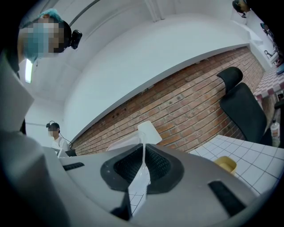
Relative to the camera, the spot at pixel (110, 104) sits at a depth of 65.3 centimetres.
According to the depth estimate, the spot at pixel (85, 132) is 102.8 centimetres from the camera.
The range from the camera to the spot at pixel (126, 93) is 59.6 centimetres.
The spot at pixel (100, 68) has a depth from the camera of 85.7 centimetres.
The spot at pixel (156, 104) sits 63.2 centimetres from the camera.
